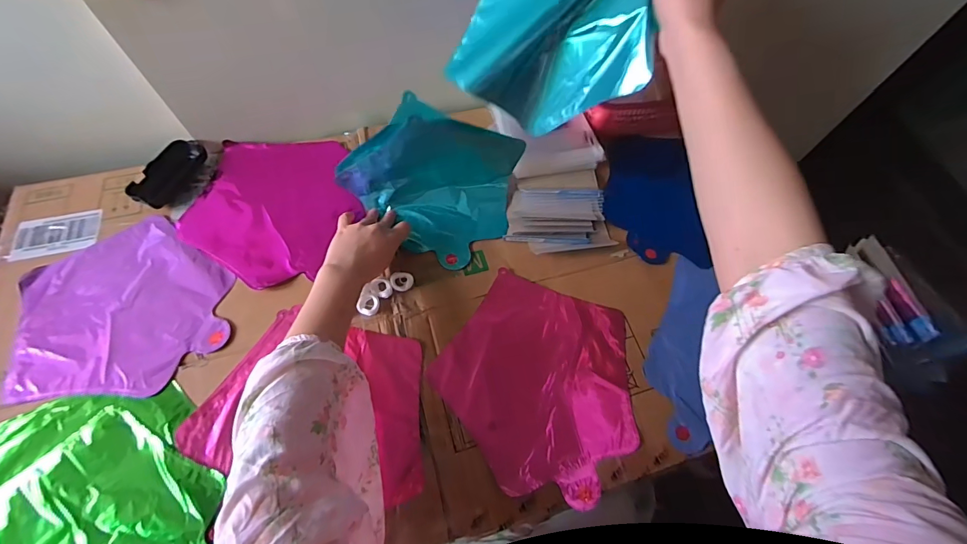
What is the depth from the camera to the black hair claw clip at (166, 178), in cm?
57.0
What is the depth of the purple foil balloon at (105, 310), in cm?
49.0
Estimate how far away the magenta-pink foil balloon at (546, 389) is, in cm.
47.8
